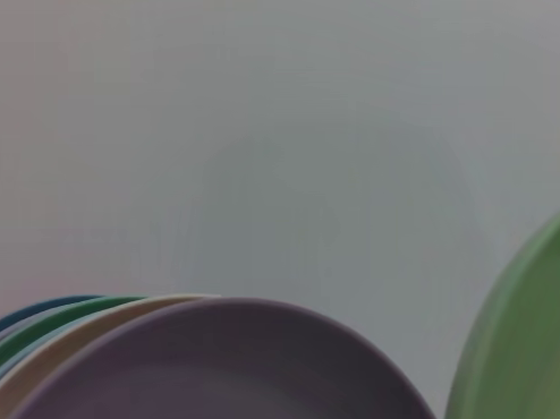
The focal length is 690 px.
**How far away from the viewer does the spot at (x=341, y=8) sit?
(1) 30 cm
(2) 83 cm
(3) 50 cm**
3

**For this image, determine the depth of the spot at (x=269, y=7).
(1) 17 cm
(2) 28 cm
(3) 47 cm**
3

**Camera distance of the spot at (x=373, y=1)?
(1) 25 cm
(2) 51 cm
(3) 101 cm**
2

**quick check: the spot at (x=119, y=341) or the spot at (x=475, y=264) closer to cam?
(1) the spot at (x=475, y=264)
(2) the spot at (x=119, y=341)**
2

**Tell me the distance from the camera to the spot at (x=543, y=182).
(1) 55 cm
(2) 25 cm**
1

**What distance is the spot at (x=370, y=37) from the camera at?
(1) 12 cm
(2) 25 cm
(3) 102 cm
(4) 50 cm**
4

